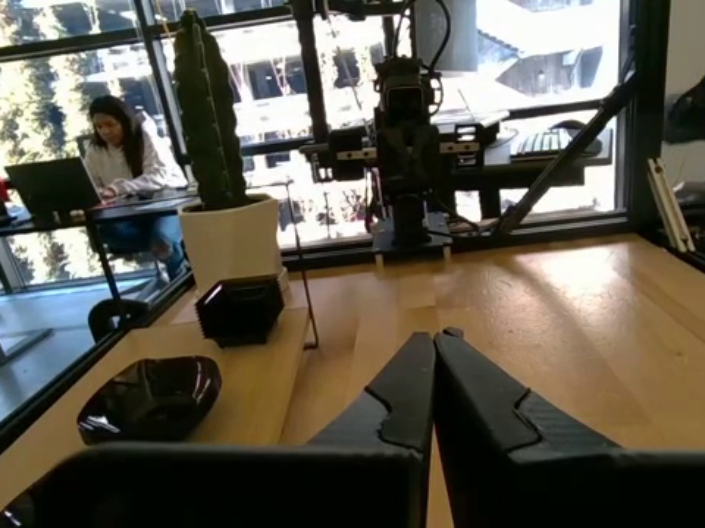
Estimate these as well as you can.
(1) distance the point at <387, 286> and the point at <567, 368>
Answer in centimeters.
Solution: Approximately 30.1 centimeters.
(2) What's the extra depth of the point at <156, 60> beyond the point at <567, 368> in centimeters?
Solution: Roughly 280.1 centimeters farther from the camera.
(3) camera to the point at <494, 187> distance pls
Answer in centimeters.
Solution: Estimated at 110.3 centimeters.
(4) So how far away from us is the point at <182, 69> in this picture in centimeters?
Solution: Depth: 57.7 centimeters.
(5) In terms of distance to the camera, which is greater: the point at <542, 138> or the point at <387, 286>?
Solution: The point at <542, 138> is more distant.
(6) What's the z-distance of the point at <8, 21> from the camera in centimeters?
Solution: I'd say 318.9 centimeters.
